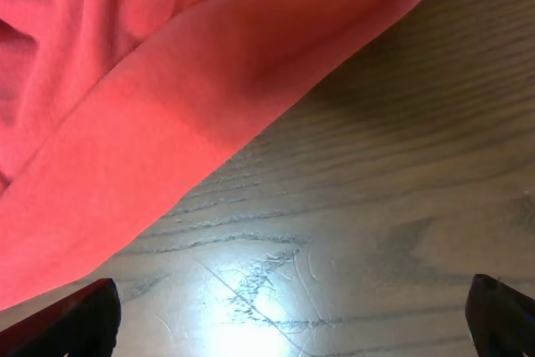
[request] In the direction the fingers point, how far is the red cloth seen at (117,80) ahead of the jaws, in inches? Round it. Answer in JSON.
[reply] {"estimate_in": 5}
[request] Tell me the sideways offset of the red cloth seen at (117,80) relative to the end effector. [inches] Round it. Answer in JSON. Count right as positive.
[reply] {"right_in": -4}
